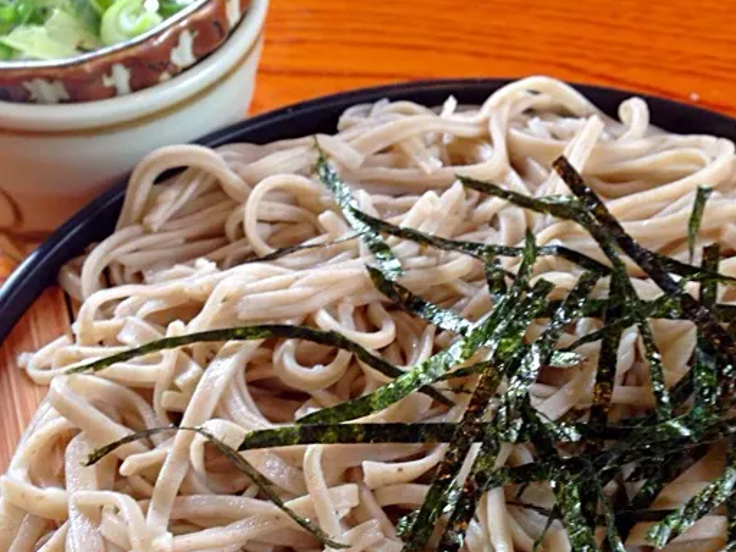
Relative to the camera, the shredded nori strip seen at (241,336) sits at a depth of 0.29m.
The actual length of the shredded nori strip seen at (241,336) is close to 0.06m.
